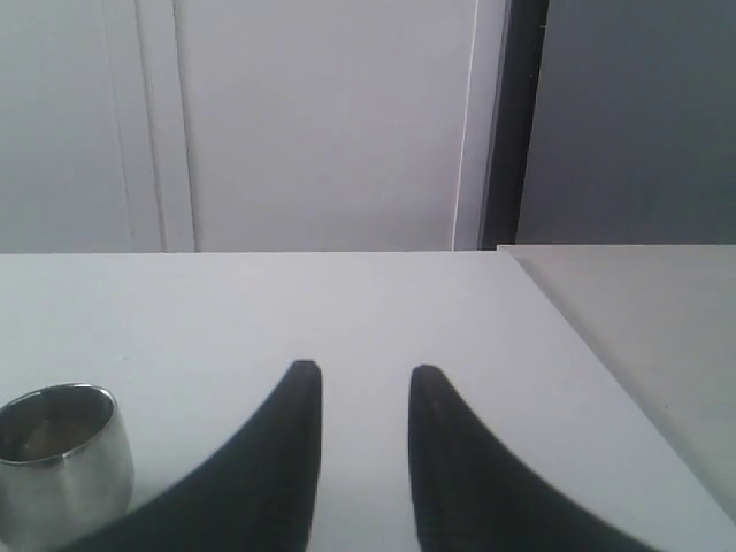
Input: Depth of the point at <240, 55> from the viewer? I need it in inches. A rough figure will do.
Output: 33 in, roughly.
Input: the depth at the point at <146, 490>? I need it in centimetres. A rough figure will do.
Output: It's about 38 cm away.
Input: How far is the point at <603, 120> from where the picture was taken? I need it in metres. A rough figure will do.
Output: 0.85 m.
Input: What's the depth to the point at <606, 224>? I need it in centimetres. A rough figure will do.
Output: Estimated at 91 cm.
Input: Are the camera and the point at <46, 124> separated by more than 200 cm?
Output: no
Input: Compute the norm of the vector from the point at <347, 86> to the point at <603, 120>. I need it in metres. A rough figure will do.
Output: Best guess: 0.39 m.
